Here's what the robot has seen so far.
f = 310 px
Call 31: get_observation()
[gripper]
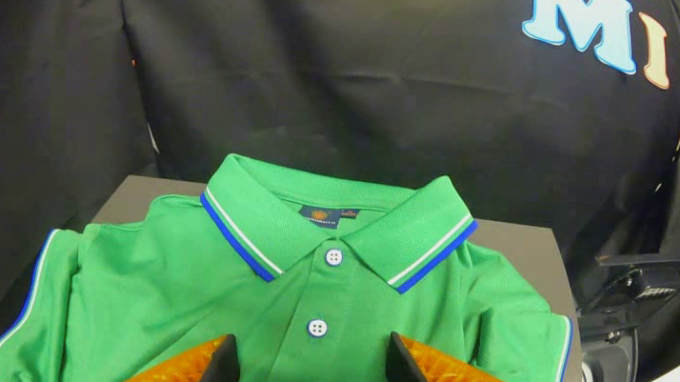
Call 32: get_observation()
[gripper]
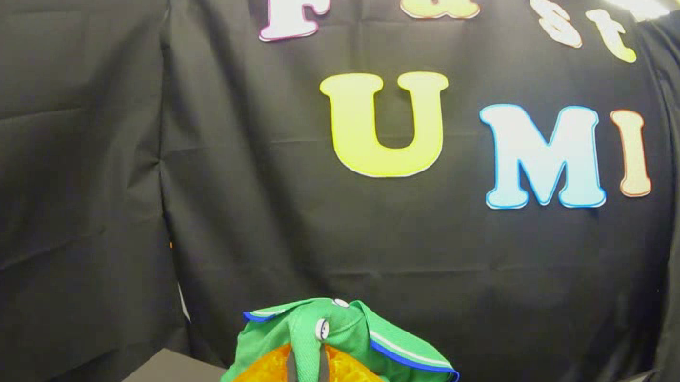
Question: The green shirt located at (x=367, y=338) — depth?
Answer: Relative to the camera, the green shirt located at (x=367, y=338) sits at a depth of 13.7 centimetres.

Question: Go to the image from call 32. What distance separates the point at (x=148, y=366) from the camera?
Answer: Along the camera's viewing axis, the point at (x=148, y=366) is 31.4 centimetres out.

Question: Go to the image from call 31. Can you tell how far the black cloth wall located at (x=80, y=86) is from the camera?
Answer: Relative to the camera, the black cloth wall located at (x=80, y=86) sits at a depth of 42.2 centimetres.

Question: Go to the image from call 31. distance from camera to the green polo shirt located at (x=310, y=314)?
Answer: From the lens, the green polo shirt located at (x=310, y=314) is about 13.6 centimetres away.

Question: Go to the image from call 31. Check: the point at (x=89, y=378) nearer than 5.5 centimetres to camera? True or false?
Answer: False

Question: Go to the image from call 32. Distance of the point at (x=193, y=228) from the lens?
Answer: From where the picture was taken, the point at (x=193, y=228) is about 77.7 centimetres away.

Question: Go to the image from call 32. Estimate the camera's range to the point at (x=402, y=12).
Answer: From where the picture was taken, the point at (x=402, y=12) is about 73.9 centimetres away.

